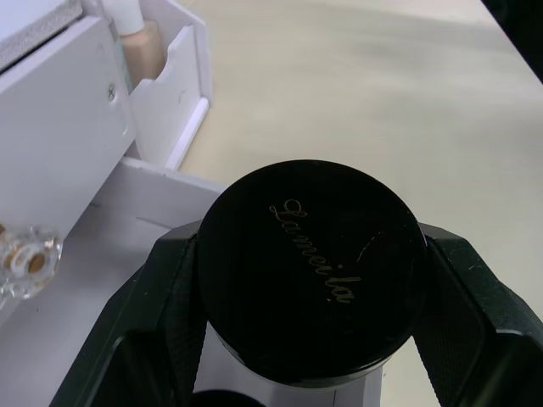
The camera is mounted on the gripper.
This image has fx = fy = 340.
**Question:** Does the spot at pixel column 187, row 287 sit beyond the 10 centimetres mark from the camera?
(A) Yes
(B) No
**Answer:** B

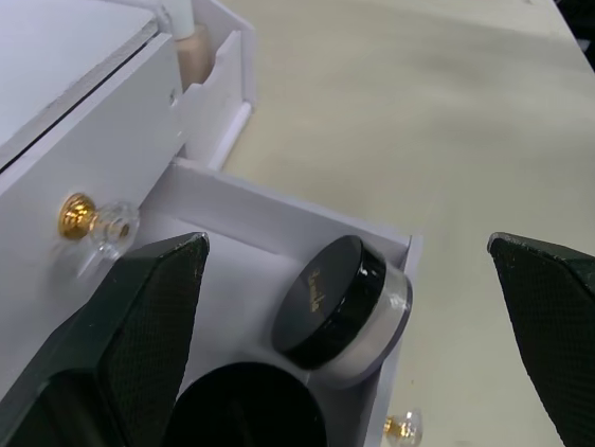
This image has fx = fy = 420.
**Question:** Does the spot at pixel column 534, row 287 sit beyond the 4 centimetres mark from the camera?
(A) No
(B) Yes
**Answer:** B

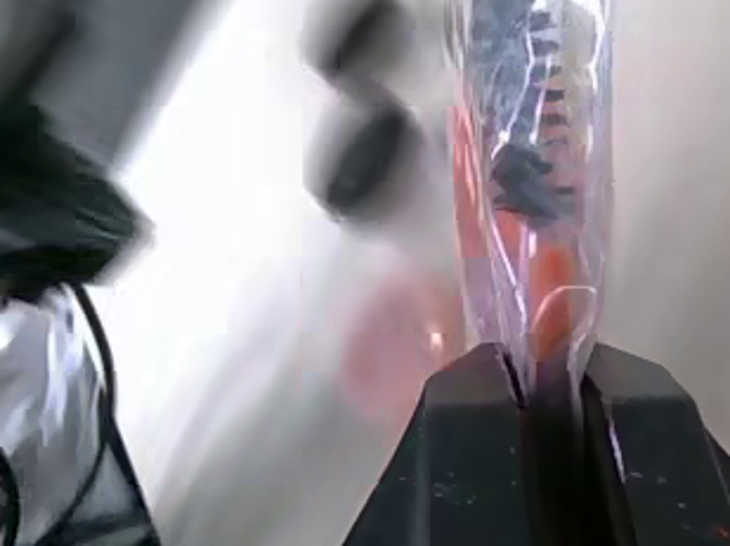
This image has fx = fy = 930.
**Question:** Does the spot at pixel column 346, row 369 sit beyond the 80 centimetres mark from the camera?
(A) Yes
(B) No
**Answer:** B

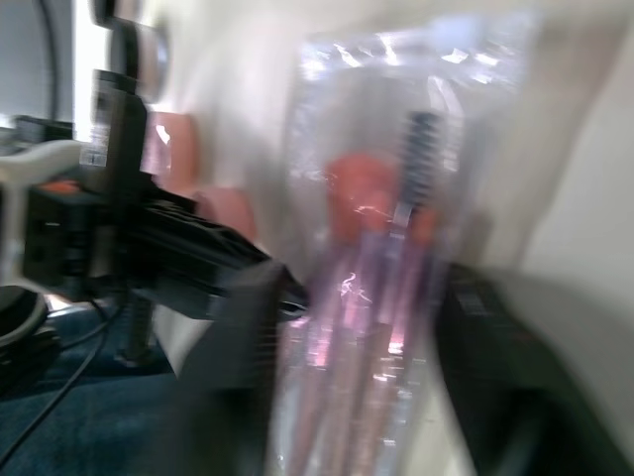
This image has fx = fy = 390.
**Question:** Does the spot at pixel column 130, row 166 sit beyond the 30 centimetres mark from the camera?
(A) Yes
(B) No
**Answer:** B

